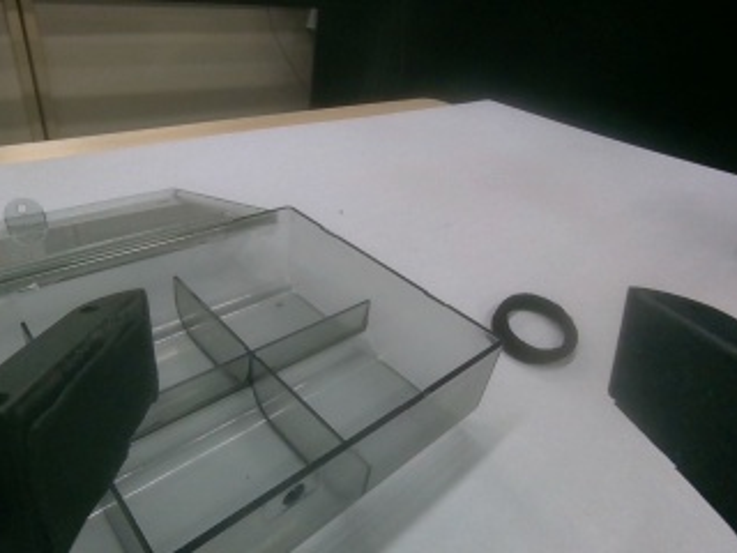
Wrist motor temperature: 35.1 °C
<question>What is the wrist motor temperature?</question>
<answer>The wrist motor temperature is 35.1 °C.</answer>
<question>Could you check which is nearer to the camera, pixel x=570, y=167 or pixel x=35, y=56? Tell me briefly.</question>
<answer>Looking at pixel x=570, y=167 and pixel x=35, y=56, the camera sits closer to pixel x=570, y=167.</answer>
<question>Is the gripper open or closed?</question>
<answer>The gripper is open.</answer>
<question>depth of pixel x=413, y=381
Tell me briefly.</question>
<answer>The camera is separated from pixel x=413, y=381 by 0.209 m.</answer>
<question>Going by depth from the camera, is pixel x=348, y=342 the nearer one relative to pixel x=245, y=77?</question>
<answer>Yep</answer>
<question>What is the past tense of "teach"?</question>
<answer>The past tense of "teach" is "taught".</answer>
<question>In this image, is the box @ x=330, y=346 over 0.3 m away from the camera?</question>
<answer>Nope</answer>
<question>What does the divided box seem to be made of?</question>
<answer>Clear plastic</answer>
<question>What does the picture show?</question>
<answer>A clear divided box and a dark ring sit on a white tabletop, with two dark gripper fingers in the foreground.</answer>
